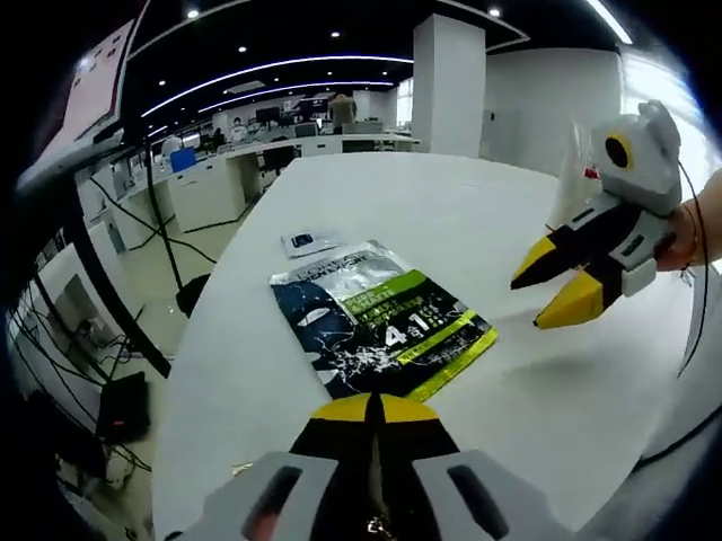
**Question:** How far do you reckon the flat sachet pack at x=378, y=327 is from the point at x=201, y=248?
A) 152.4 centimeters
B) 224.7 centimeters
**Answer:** B)

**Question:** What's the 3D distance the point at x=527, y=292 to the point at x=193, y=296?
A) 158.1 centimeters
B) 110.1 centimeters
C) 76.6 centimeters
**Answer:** B)

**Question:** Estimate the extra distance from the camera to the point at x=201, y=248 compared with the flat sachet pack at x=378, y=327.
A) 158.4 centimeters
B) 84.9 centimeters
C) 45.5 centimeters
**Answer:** A)

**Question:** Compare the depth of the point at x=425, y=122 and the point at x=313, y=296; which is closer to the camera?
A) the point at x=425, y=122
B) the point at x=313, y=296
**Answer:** B)

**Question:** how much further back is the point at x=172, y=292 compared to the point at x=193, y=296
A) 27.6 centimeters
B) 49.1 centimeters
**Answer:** B)

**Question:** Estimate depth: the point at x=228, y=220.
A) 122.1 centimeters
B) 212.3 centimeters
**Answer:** B)

